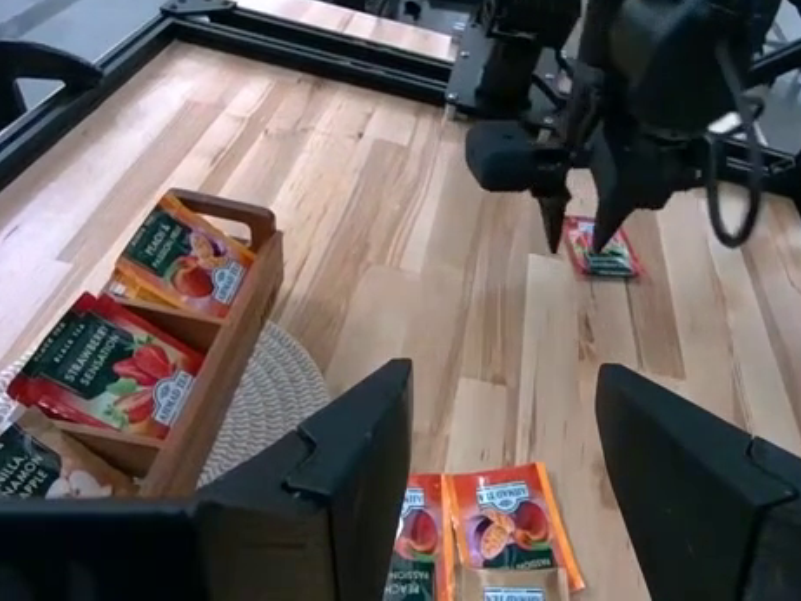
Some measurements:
Taking the top-left corner as the origin, which would have the minimum y pixel coordinate, the orange sachet at (181, 263) or the red tea sachet at (509, 534)?
The orange sachet.

If the image is read out row by row starting from the top, is the orange sachet at (181, 263) reached before the red tea sachet at (509, 534)?
Yes.

If the orange sachet at (181, 263) were dragged vertically to the bottom of the photo, would the bottom-left quarter contain it?
Yes.

Facing the camera, which way do I nudge the red tea sachet at (509, 534) so it gets nearer the orange sachet at (181, 263), my right or left?
Right.

